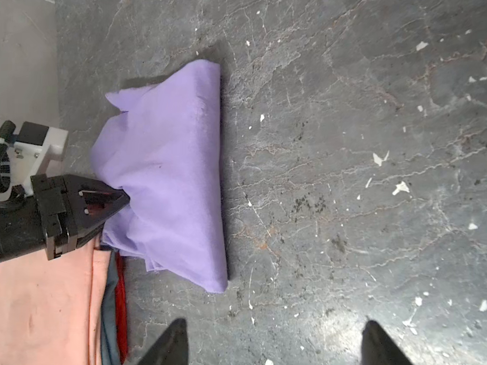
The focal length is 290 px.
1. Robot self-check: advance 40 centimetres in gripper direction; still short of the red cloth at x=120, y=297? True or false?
false
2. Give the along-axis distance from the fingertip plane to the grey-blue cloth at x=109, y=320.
20.2 centimetres
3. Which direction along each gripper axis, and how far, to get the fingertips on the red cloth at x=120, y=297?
21.6 centimetres to the left, then 25.5 centimetres down, then 23.4 centimetres forward
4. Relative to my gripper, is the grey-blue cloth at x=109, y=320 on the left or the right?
left
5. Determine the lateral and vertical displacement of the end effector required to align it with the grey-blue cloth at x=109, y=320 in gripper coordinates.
21.7 centimetres to the left, then 25.9 centimetres down
